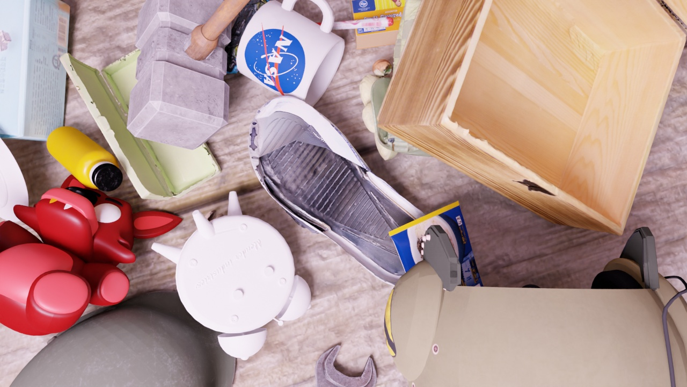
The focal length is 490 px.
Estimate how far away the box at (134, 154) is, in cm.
57.4
